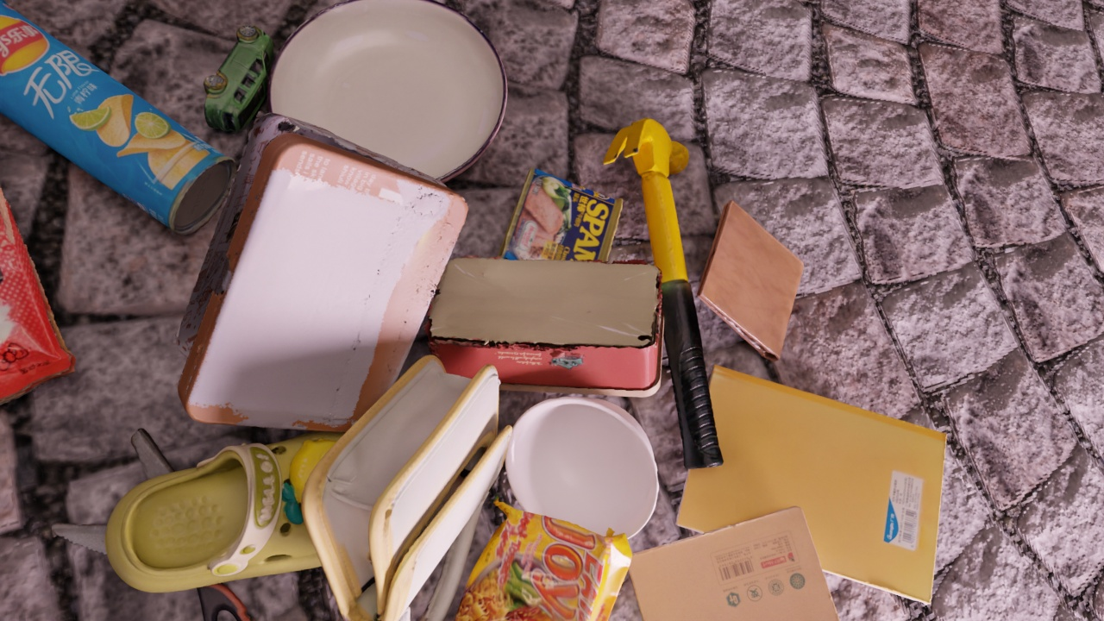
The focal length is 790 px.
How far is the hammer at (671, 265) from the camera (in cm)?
66.2
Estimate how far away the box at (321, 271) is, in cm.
50.5
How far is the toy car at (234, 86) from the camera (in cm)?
63.7
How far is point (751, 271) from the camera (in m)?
0.69
